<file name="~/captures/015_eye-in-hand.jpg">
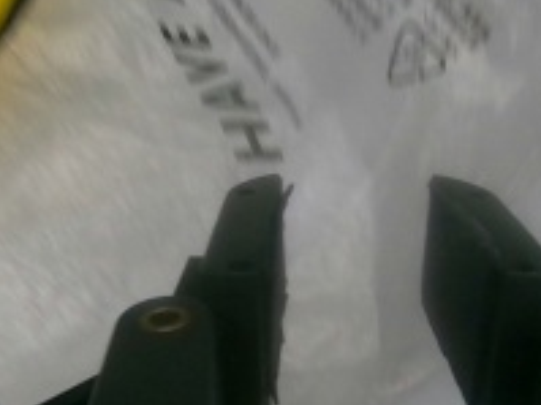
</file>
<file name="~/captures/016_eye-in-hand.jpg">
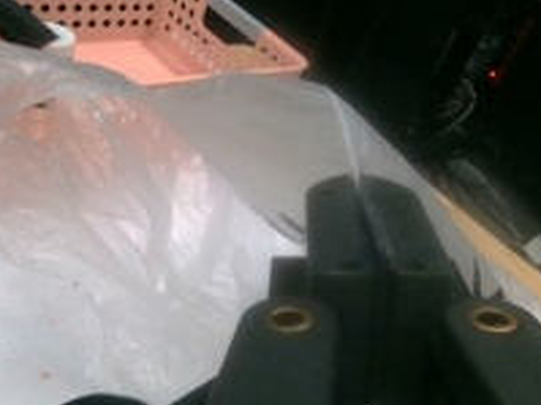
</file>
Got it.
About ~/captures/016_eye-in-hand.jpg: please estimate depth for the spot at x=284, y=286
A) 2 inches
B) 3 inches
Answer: B) 3 inches
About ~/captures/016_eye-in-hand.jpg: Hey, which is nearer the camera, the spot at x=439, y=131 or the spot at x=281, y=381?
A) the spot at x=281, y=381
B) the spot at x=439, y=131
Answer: A) the spot at x=281, y=381
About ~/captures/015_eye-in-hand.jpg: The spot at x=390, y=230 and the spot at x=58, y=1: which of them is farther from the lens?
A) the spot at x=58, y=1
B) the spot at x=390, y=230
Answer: A) the spot at x=58, y=1
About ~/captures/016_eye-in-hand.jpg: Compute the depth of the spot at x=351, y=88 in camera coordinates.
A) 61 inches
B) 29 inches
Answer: A) 61 inches
